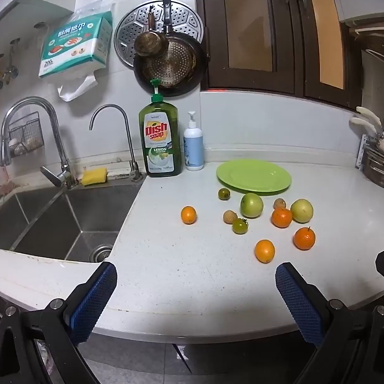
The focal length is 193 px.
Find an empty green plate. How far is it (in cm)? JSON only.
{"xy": [254, 177], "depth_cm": 54.4}
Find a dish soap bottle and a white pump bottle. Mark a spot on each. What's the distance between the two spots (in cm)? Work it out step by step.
Dish soap bottle: at (161, 139), depth ≈ 50.6 cm
White pump bottle: at (194, 146), depth ≈ 55.6 cm
Difference in the image plane ≈ 9.2 cm
Depth difference = 55.6 − 50.6 = 5.0 cm
Distance = √(difference in the image plane² + depth difference²) = √(9.2² + 5.0²) = 10.5 cm
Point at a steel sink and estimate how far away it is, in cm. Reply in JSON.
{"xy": [51, 222], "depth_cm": 51.7}
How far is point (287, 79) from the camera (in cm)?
54.9
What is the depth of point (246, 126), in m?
0.61
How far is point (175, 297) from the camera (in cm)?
24.8
